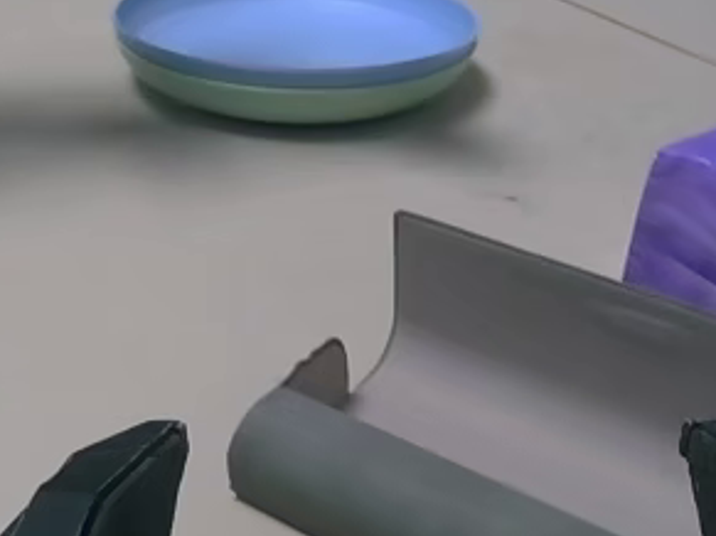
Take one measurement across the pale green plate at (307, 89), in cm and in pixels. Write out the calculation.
True size ≈ 14.3 cm
Endpoints: (147, 83), (440, 94)
Apparent size = sqrt((440 - 147)^2 + (94 - 83)^2) = 293 px
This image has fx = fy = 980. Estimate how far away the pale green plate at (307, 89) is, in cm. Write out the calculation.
Distance from the camera = focal length * true size / apparent size = 980 * 14.3 / 293 = 47.8 cm
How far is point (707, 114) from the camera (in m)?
0.518
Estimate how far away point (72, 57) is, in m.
0.533
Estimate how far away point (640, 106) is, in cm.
52.0
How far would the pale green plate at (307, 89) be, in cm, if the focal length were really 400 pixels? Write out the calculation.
Distance from the camera = focal length * true size / apparent size = 400 * 14.3 / 293 = 19.5 cm
